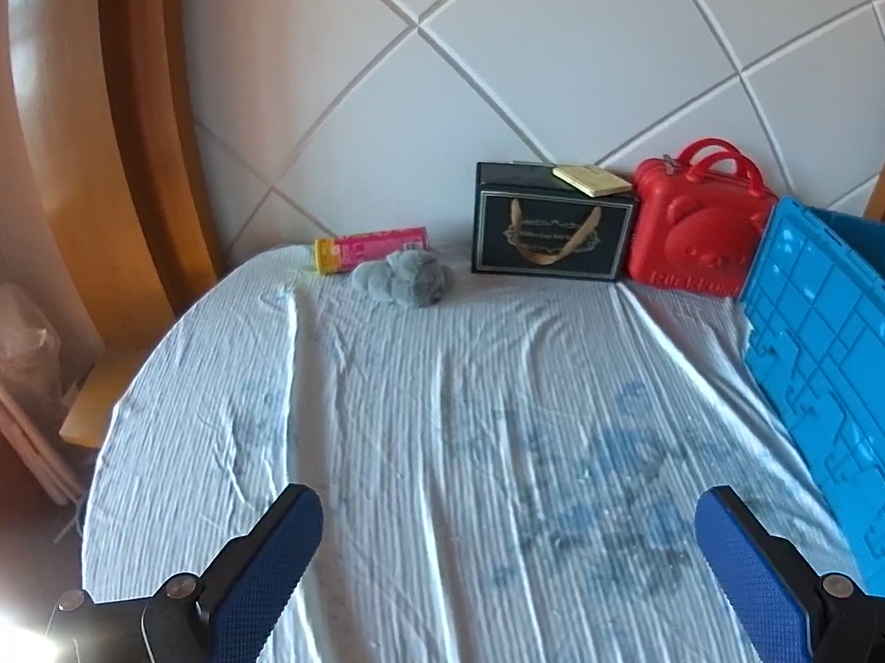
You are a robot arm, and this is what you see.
Straight-line distance, the black gift box at (553, 233) to the red bear case at (700, 240) (centimetres)? Answer in JSON. -> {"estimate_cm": 26.3}
How far away does the black gift box sit from the point where this was shot (centimetres)? Answer in JSON. -> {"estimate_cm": 77.3}
How big is the grey plush toy along its longest side (centimetres)? Answer in JSON. -> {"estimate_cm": 13.5}
I'd like to know which is nearer the camera: the pink tube or the blue plastic crate. Answer in JSON. -> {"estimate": "blue plastic crate"}
Depth comparison between the red bear case and the wrinkled pale blue cloth: which is farther? Answer in JSON. -> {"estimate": "red bear case"}
For this image, determine the depth of the grey plush toy. Use centimetres. Answer in JSON. -> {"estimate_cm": 71.5}
